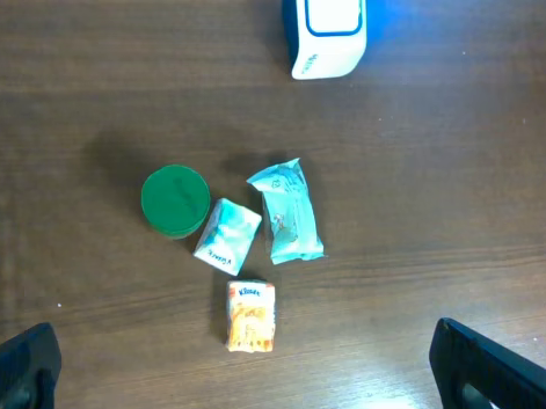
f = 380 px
Is the green screw lid at pixel (175,196) more than 10 cm wide, edge to edge? Answer: no
which one is more distant the green screw lid at pixel (175,196) or the teal packet at pixel (278,181) Answer: the teal packet
